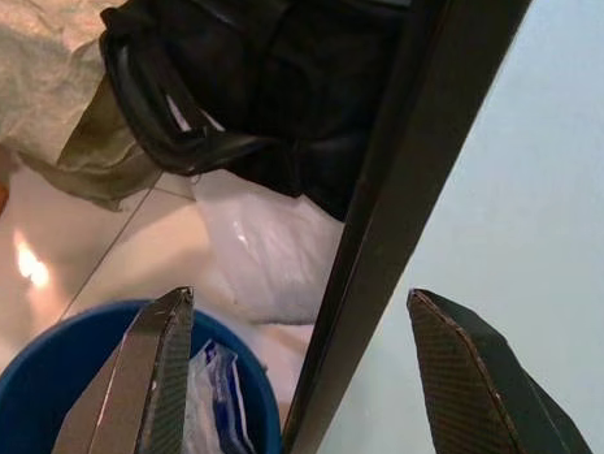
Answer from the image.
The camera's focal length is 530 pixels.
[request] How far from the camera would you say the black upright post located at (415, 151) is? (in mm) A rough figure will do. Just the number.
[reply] 226
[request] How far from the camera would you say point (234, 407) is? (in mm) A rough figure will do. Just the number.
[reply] 563
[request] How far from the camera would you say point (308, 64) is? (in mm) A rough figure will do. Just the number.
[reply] 479
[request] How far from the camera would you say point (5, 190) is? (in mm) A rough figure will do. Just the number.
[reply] 1058
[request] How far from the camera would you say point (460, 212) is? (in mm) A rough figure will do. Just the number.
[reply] 240
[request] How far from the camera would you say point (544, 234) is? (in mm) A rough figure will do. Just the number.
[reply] 237
